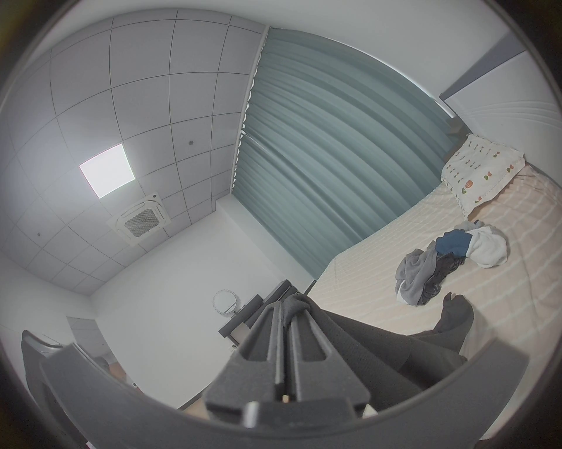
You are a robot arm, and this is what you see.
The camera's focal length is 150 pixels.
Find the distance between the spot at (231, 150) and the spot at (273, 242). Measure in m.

approx 2.08 m

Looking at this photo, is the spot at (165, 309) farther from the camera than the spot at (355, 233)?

Yes.

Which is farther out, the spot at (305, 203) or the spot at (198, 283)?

It's the spot at (198, 283).

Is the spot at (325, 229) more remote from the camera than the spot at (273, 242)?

No.

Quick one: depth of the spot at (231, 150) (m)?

Looks like 2.55 m.

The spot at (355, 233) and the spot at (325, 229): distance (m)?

Close to 0.47 m.

